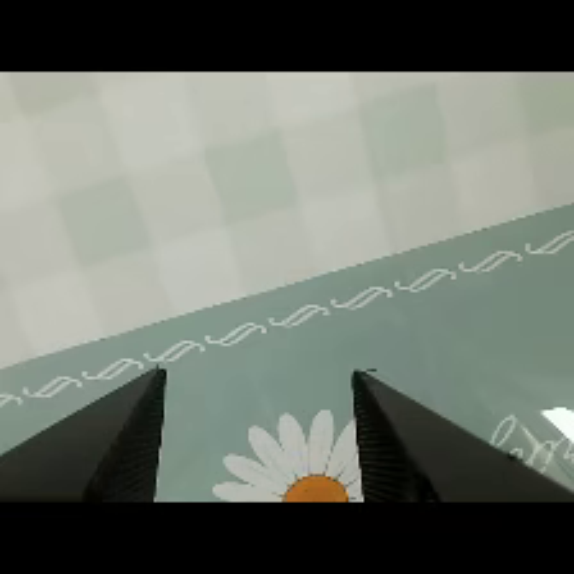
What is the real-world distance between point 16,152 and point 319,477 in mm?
237

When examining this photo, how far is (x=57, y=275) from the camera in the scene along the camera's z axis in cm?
31.8

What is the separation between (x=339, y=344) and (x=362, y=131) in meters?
0.111

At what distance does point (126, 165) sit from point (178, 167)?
0.083 ft

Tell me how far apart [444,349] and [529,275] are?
5.9 cm

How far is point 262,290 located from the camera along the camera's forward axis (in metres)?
0.323

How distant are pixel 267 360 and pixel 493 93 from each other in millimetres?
176

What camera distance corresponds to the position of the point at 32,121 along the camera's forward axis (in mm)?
299

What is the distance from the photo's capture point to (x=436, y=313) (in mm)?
329

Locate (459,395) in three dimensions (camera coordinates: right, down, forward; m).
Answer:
(0.107, 0.055, 0.342)

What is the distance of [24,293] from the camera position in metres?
0.320

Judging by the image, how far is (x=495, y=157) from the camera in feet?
1.014

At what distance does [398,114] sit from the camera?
302 millimetres

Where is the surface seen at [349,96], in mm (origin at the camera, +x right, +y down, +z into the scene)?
(40, -98, 300)

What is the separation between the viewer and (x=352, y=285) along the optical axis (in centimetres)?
32.4

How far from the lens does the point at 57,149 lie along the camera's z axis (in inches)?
11.91

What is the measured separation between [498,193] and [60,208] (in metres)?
0.222

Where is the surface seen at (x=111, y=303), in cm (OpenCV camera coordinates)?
(-8.2, 0.3, 32.3)
